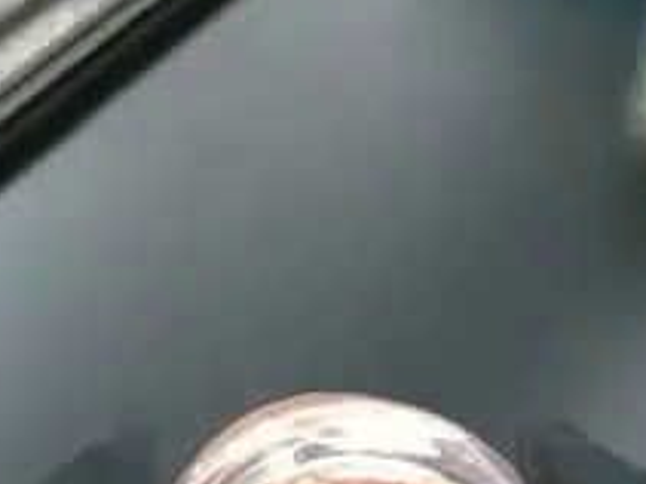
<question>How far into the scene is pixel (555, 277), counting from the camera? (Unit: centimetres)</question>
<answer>36.3</answer>
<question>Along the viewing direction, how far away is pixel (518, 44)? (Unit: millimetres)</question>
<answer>439</answer>
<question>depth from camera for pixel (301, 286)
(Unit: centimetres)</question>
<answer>36.6</answer>
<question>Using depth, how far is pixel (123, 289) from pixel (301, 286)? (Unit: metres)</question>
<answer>0.067</answer>
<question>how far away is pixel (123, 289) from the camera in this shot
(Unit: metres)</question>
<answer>0.370</answer>
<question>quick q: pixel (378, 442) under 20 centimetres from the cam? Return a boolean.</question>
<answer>true</answer>
